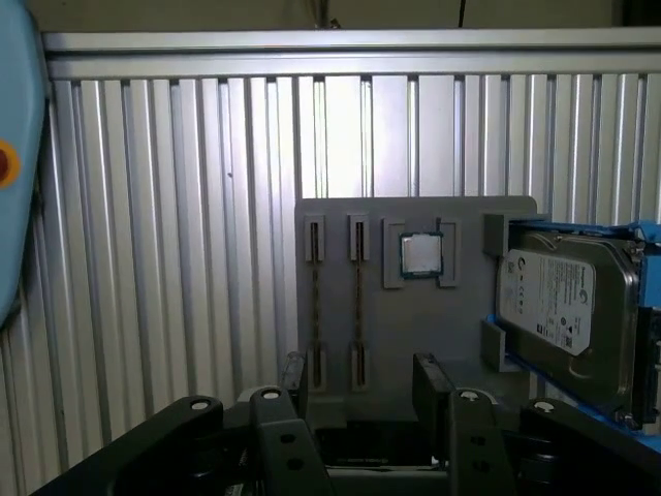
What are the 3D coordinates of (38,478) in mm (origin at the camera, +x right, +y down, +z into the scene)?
(-268, 207, 370)

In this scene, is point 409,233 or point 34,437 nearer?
point 409,233

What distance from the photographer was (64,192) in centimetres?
34.0

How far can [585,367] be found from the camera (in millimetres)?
241

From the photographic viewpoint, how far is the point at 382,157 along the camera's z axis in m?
0.344

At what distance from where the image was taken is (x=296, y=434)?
0.295ft

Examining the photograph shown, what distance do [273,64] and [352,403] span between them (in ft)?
0.967

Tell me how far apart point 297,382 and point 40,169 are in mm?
331

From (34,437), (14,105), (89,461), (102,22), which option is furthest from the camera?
(34,437)

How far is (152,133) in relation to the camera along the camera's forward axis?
0.338 metres

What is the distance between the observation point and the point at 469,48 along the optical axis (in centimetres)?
33.5

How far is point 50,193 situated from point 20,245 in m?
0.050

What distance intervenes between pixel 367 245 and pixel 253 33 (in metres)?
0.194

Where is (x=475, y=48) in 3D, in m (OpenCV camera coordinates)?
(0.119, -0.170, 0.335)

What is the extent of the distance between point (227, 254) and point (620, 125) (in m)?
0.356

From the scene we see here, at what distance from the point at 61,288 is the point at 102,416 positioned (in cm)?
12.1

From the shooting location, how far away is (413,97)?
0.340 metres

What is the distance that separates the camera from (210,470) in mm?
101

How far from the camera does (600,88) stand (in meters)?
0.344

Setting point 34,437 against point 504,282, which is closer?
point 504,282

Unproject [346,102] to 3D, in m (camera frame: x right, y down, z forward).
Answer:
(0.013, -0.125, 0.338)

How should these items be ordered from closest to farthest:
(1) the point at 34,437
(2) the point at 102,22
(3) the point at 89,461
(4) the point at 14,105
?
(3) the point at 89,461, (4) the point at 14,105, (2) the point at 102,22, (1) the point at 34,437

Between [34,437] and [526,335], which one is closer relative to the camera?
[526,335]
